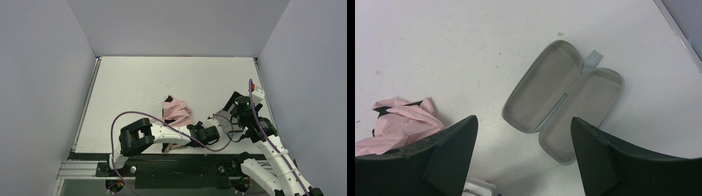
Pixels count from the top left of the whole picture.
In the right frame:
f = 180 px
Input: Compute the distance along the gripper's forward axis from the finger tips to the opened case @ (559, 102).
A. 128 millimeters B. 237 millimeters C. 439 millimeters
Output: A
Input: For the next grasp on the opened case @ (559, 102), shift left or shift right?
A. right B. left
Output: A
